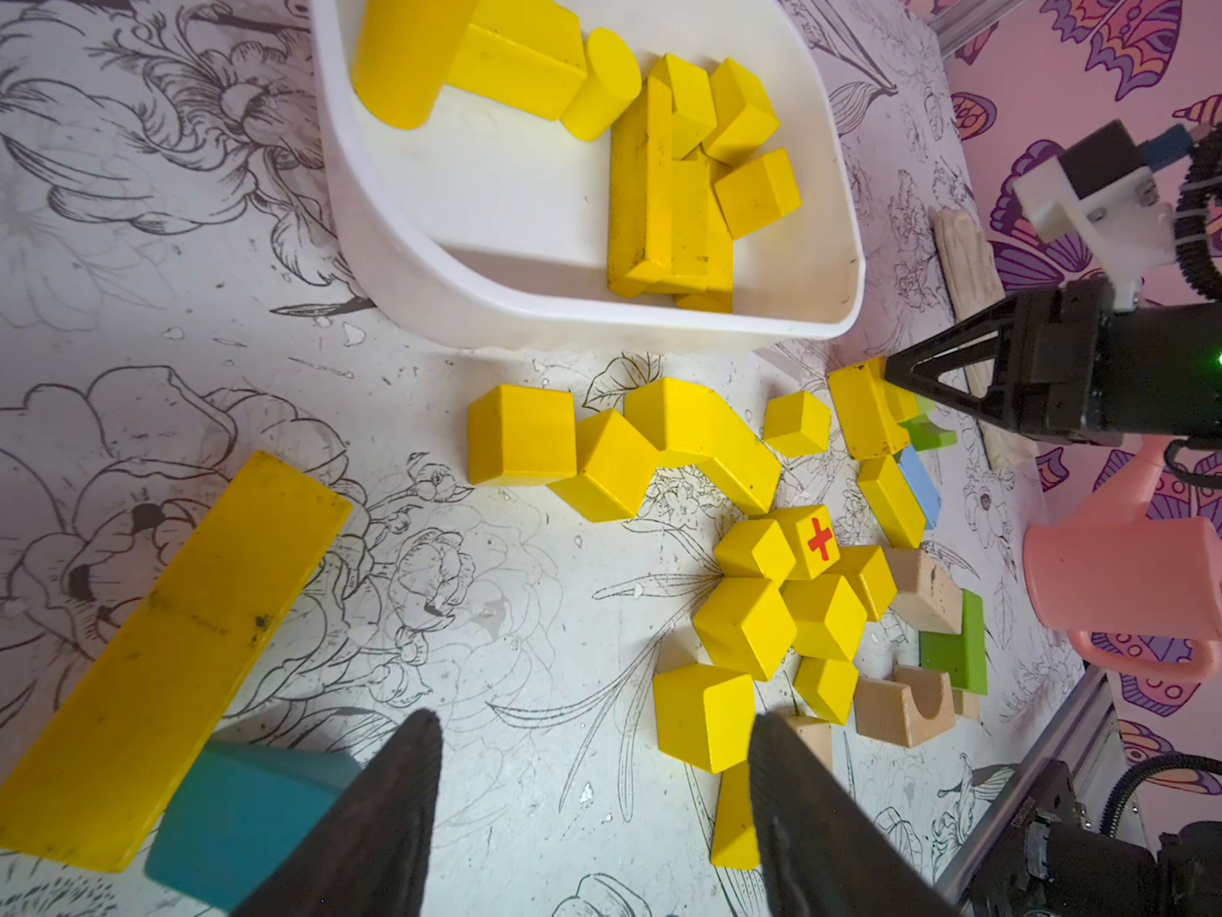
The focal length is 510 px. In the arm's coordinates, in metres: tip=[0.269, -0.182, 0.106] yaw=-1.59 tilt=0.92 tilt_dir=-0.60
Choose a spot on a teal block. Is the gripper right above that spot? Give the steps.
Teal block: pixel (240, 819)
Where the gripper would land: (430, 676)
Offset right in the image ≈ -0.050 m
Offset up in the image ≈ -0.026 m
Image right, in the arm's axes = (cos(yaw), sin(yaw)) = (cos(-1.59), sin(-1.59)) = (-0.019, -1.000)
Image up, in the arm's axes = (-sin(yaw), cos(yaw)) = (1.000, -0.019)
Move = offset right × image right + offset up × image up = -0.050 × (-0.019, -1.000) + (-0.026) × (1.000, -0.019) = (-0.025, 0.050) m
New position = tip + move = (0.269, -0.182) + (-0.025, 0.050) = (0.244, -0.132) m
Length of the move = √((-0.025)² + 0.050²) = 0.056 m
Lined up (within 0.02 m)? 0.056 ≥ 0.02, so no
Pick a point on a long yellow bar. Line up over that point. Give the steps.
Long yellow bar: pixel (160, 659)
Where the gripper would land: (430, 676)
Offset right in the image ≈ -0.070 m
Offset up in the image ≈ 0.011 m
Image right, in the arm's axes = (cos(yaw), sin(yaw)) = (cos(-1.59), sin(-1.59)) = (-0.019, -1.000)
Image up, in the arm's axes = (-sin(yaw), cos(yaw)) = (1.000, -0.019)
Move = offset right × image right + offset up × image up = -0.070 × (-0.019, -1.000) + 0.011 × (1.000, -0.019) = (0.012, 0.070) m
New position = tip + move = (0.269, -0.182) + (0.012, 0.070) = (0.281, -0.112) m
Length of the move = √(0.012² + 0.070²) = 0.071 m
Lined up to begin with (within 0.02 m)? 0.071 ≥ 0.02, so no
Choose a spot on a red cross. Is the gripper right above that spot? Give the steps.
Red cross: pixel (817, 540)
Where the gripper would land: (430, 676)
Offset right in the image ≈ 0.181 m
Offset up in the image ≈ 0.048 m
Image right, in the arm's axes = (cos(yaw), sin(yaw)) = (cos(-1.59), sin(-1.59)) = (-0.019, -1.000)
Image up, in the arm's axes = (-sin(yaw), cos(yaw)) = (1.000, -0.019)
Move = offset right × image right + offset up × image up = 0.181 × (-0.019, -1.000) + 0.048 × (1.000, -0.019) = (0.045, -0.182) m
New position = tip + move = (0.269, -0.182) + (0.045, -0.182) = (0.314, -0.364) m
Length of the move = √(0.045² + (-0.182)²) = 0.187 m
Lined up (within 0.02 m)? 0.187 ≥ 0.02, so no
